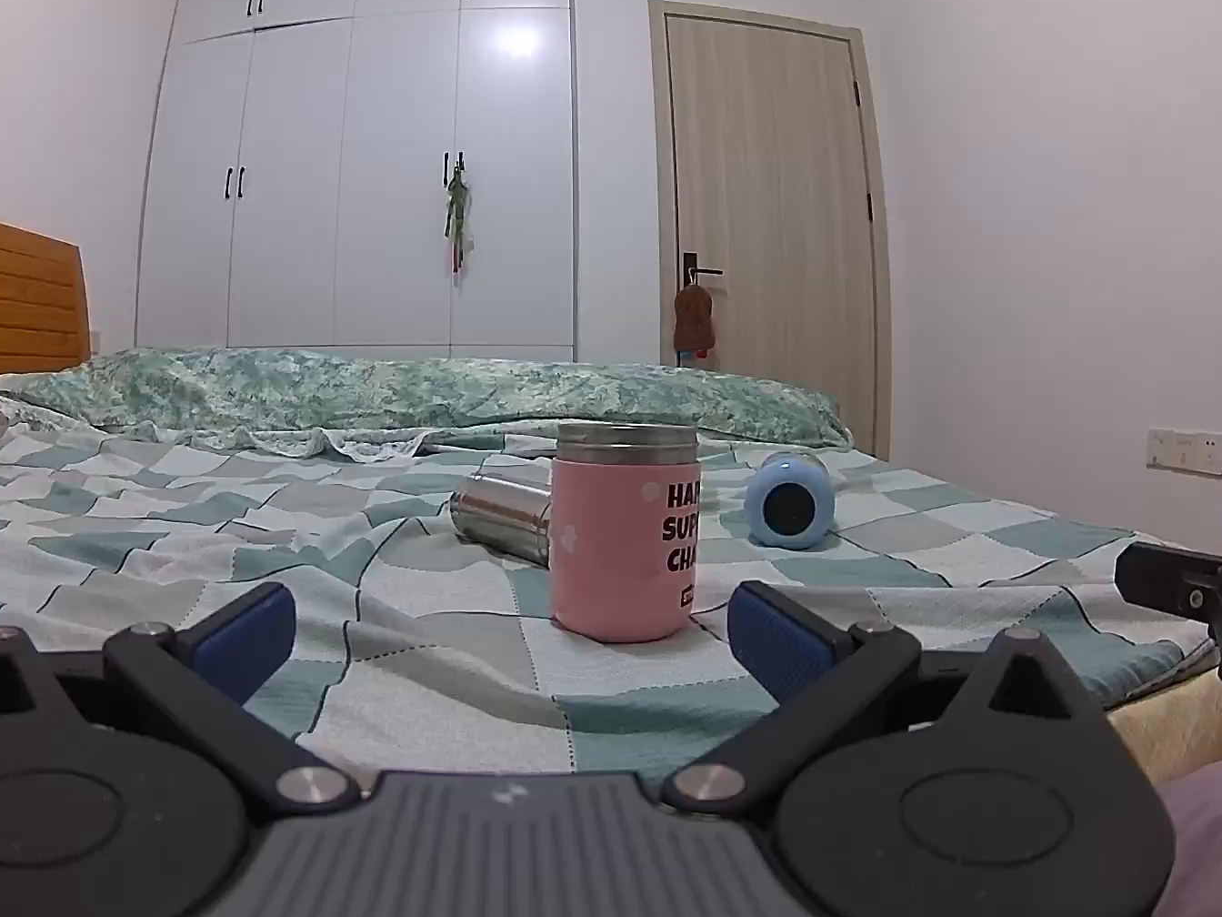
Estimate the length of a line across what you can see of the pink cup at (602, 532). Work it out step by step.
Actual size ≈ 7.7 cm
Opposite edges: (550, 531), (697, 535)
Size in pixels = sqrt((697 - 550)^2 + (535 - 531)^2) = 147 px
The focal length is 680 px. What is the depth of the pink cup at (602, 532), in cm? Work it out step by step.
Distance from the camera = focal length * actual size / size in pixels = 680 * 7.7 / 147 = 35.6 cm
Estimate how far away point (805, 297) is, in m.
2.305
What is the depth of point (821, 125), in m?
2.268
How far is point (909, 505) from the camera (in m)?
0.598
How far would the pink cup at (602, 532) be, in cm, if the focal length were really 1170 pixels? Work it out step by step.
Distance from the camera = focal length * actual size / size in pixels = 1170 * 7.7 / 147 = 61.3 cm
